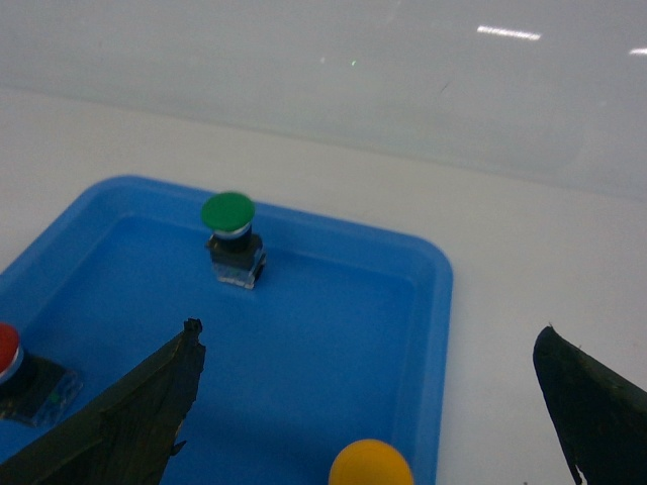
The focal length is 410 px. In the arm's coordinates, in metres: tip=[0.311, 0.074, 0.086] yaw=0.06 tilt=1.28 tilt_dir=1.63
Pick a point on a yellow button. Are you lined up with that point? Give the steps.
Yellow button: at (369, 462)
Going straight down, the gripper lands at: (347, 470)
Gap right in the picture ≈ 0.010 m
Gap up in the picture ≈ 0.003 m
Picture right, in the arm's axes = (cos(yaw), sin(yaw)) = (cos(0.06), sin(0.06)) = (0.998, 0.060)
Picture up, in the arm's axes = (-sin(yaw), cos(yaw)) = (-0.060, 0.998)
Move = gap right * picture right + gap up * picture up = 0.010 * (0.998, 0.060) + 0.003 * (-0.060, 0.998) = (0.010, 0.004) m
Goal = tip + move = (0.311, 0.074) + (0.010, 0.004) = (0.321, 0.078) m
Distance to move = sqrt(0.010^2 + 0.004^2) = 0.011 m
Lined up (within 0.02 m)? 0.011 < 0.02, so yes
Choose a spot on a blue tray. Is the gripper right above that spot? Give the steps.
Blue tray: at (327, 356)
Going straight down, the gripper lands at: (347, 470)
Gap right in the picture ≈ -0.010 m
Gap up in the picture ≈ 0.094 m
Picture right, in the arm's axes = (cos(yaw), sin(yaw)) = (cos(0.06), sin(0.06)) = (0.998, 0.060)
Picture up, in the arm's axes = (-sin(yaw), cos(yaw)) = (-0.060, 0.998)
Move = gap right * picture right + gap up * picture up = -0.010 * (0.998, 0.060) + 0.094 * (-0.060, 0.998) = (-0.016, 0.093) m
Goal = tip + move = (0.311, 0.074) + (-0.016, 0.093) = (0.295, 0.167) m
Distance to move = sqrt((-0.016)^2 + 0.093^2) = 0.094 m
Lined up (within 0.02 m)? 0.094 >= 0.02, so no
